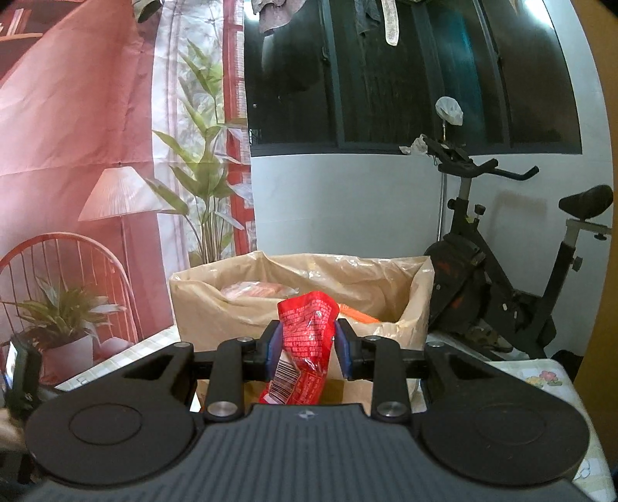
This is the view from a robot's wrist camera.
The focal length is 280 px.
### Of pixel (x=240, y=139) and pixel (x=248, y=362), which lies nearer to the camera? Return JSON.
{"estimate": "pixel (x=248, y=362)"}

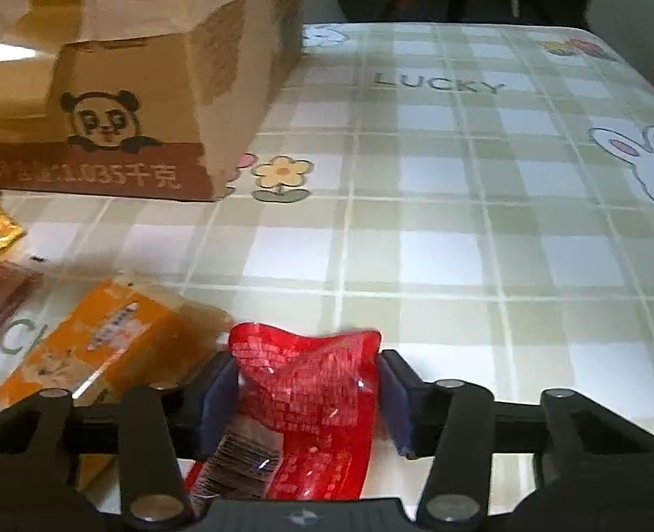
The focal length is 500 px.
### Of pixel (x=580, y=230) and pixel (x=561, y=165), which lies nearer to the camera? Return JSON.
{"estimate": "pixel (x=580, y=230)"}

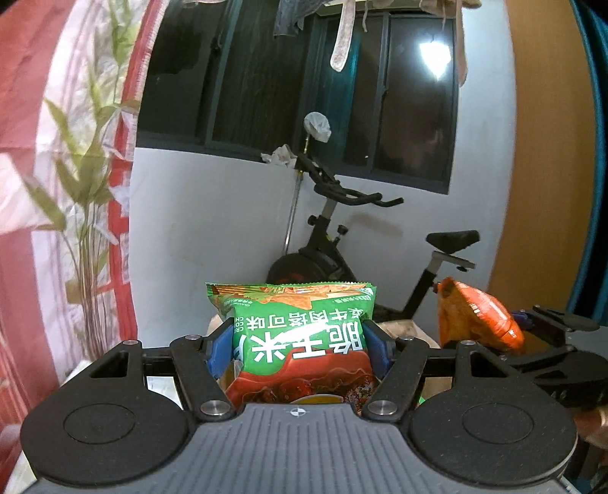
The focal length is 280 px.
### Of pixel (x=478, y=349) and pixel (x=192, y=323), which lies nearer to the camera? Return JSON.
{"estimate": "pixel (x=478, y=349)"}

